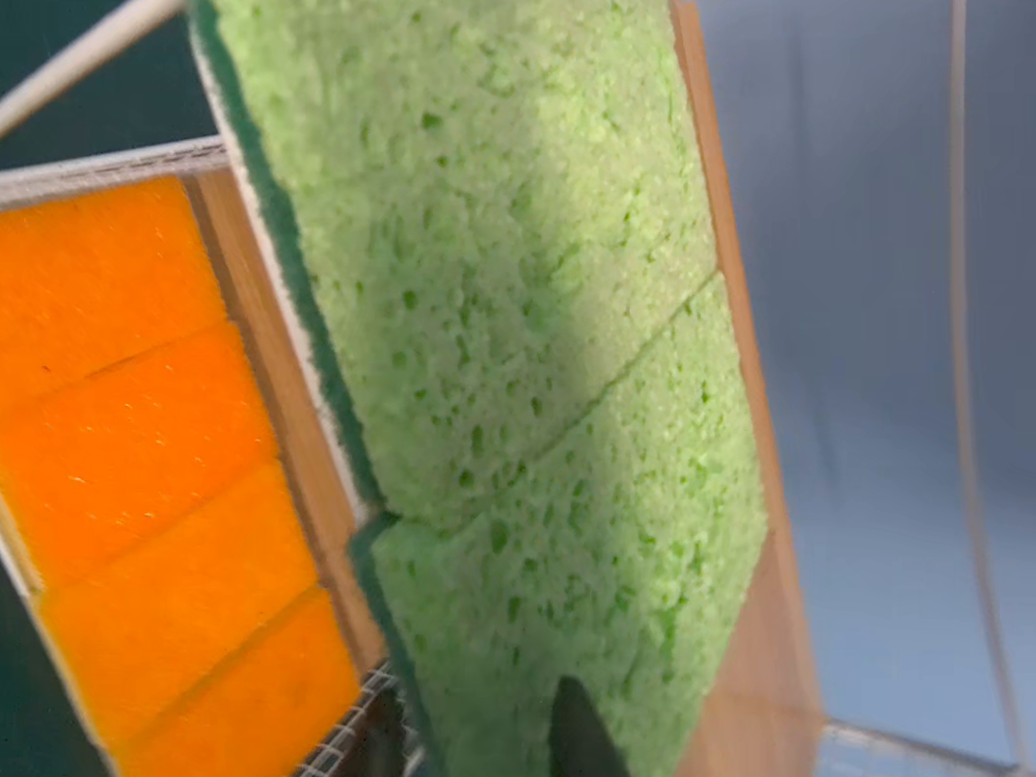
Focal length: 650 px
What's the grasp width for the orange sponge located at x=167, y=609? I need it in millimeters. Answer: approx. 65 millimeters
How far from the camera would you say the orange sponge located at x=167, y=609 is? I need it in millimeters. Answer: approx. 287 millimeters
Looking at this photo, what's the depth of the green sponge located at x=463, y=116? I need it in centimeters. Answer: approx. 9 centimeters
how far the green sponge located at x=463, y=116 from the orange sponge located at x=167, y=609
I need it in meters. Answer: approx. 0.27 meters
